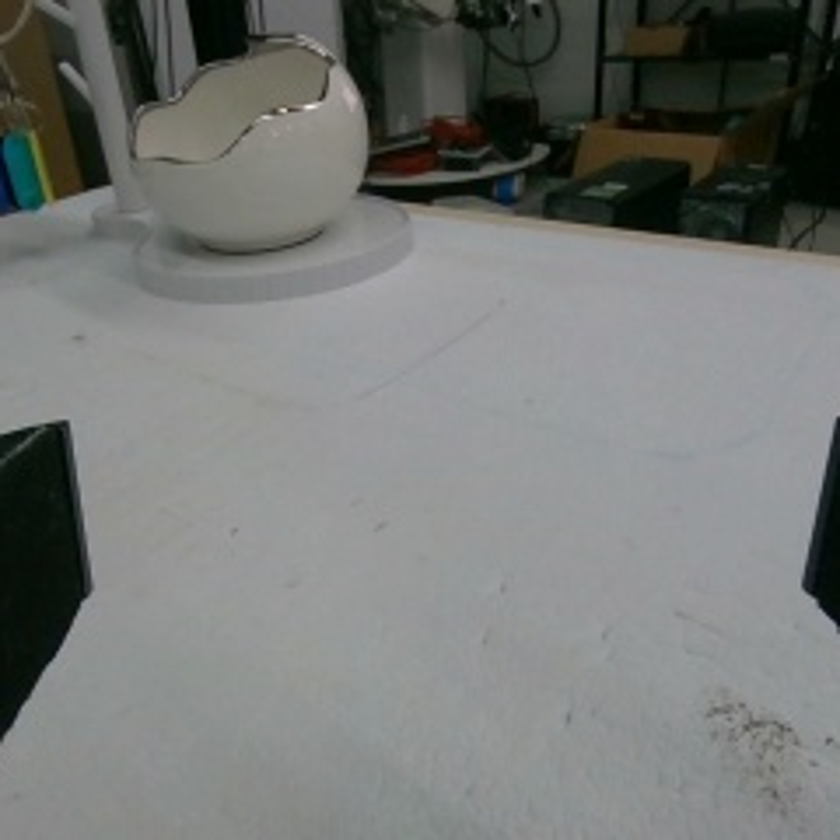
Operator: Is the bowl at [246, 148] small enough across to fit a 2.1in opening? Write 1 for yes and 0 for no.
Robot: 0
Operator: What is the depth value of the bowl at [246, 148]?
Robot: Depth: 37.5cm.
